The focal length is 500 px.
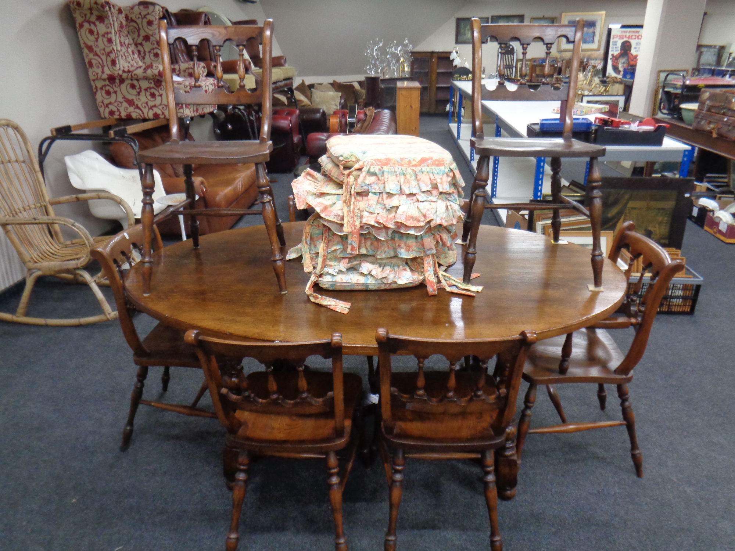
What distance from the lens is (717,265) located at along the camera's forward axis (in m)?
3.44

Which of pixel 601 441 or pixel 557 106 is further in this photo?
pixel 557 106

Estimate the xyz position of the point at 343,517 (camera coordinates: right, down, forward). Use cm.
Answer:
(-8, 78, 160)

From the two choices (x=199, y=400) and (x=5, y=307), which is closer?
(x=199, y=400)

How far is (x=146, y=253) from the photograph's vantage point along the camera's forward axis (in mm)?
1590

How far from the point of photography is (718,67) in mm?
8164

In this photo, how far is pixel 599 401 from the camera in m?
2.09

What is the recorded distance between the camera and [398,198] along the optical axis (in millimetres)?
1378

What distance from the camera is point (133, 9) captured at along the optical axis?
12.8 feet

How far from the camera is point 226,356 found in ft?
4.00

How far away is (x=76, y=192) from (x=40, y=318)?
3.95 ft

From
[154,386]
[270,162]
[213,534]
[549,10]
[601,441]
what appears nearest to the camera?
[213,534]

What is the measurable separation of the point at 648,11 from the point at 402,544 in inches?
225

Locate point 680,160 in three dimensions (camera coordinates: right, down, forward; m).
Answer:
(1.96, -0.72, 3.12)

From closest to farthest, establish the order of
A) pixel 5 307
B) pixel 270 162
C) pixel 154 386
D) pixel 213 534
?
pixel 213 534 < pixel 154 386 < pixel 5 307 < pixel 270 162

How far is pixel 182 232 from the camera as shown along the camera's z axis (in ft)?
11.6

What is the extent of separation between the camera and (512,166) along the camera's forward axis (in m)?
5.29

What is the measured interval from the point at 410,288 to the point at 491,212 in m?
3.20

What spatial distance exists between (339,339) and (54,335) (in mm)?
2306

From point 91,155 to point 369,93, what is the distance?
4.70 m

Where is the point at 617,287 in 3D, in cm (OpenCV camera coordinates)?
(78, 4, 156)

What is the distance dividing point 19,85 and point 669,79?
5.50 m

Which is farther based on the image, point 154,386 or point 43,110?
point 43,110
